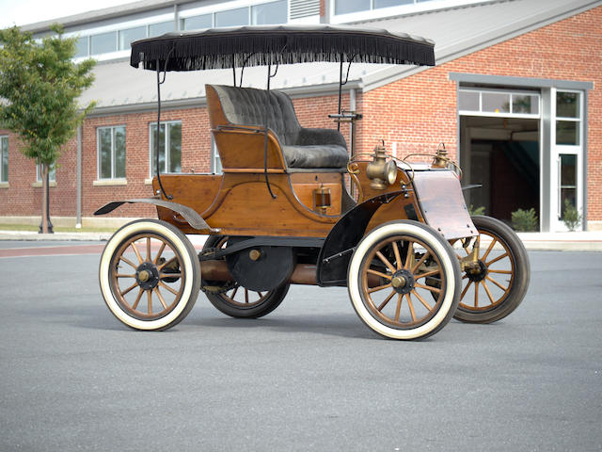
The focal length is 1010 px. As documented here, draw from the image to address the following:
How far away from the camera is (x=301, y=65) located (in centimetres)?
2712

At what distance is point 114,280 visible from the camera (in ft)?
26.7

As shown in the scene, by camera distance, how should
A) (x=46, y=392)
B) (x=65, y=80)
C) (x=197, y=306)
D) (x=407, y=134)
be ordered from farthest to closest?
(x=65, y=80)
(x=407, y=134)
(x=197, y=306)
(x=46, y=392)

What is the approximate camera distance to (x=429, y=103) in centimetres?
2409

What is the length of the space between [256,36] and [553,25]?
19.3 meters

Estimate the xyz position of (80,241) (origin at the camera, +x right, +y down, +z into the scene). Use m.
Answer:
(-5.29, 0.37, 24.23)

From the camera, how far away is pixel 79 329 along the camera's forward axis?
27.0ft

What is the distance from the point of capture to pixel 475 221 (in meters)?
8.45

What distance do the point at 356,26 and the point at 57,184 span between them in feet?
85.4

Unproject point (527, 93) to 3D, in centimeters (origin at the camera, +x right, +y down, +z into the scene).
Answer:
(580, -339, 2591)

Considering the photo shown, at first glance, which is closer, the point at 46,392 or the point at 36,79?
the point at 46,392

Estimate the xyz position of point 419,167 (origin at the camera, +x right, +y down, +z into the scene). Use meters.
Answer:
(0.93, -0.46, 7.92)

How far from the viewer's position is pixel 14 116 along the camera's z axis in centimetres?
2750

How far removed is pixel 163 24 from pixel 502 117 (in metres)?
16.7

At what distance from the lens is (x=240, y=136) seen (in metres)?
8.05

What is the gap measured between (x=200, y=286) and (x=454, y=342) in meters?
2.24

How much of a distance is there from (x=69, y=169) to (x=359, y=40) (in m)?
25.6

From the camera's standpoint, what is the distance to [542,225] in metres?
26.4

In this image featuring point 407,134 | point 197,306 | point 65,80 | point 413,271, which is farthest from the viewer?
point 65,80

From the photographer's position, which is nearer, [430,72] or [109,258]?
[109,258]

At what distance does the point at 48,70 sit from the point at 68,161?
15.5 feet

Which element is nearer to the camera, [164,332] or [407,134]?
[164,332]

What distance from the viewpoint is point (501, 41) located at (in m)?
24.8
